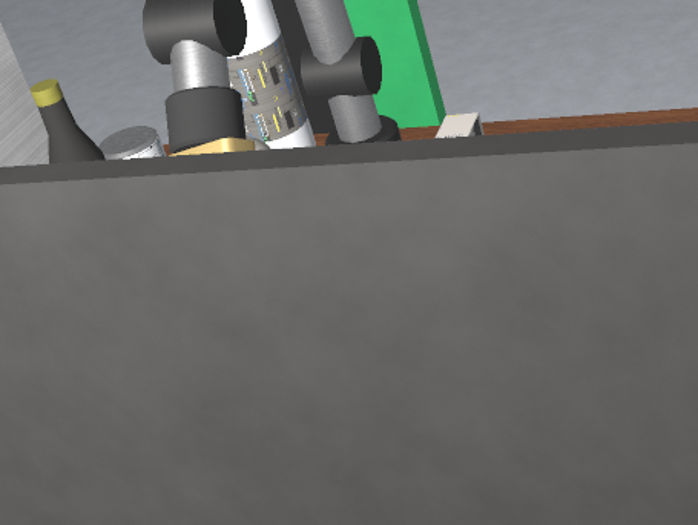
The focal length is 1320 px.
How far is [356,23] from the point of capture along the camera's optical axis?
2.787 meters

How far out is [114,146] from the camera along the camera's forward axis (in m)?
1.523

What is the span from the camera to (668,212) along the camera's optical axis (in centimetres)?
59.2

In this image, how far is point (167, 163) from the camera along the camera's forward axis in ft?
2.271

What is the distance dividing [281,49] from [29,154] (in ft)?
1.446

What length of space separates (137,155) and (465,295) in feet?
2.969

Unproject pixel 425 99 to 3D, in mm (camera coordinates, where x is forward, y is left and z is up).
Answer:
(2837, -166, 354)

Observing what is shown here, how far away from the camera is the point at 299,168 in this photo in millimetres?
649

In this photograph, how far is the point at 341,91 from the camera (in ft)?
4.920

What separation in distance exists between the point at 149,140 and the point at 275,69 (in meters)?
0.170

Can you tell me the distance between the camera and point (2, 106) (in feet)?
5.757

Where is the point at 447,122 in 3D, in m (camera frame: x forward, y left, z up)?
(1.409, -0.105, 0.151)

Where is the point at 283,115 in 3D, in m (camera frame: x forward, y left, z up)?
(1.580, 0.079, 0.176)

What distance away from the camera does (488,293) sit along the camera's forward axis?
655 millimetres

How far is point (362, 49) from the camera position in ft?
4.862
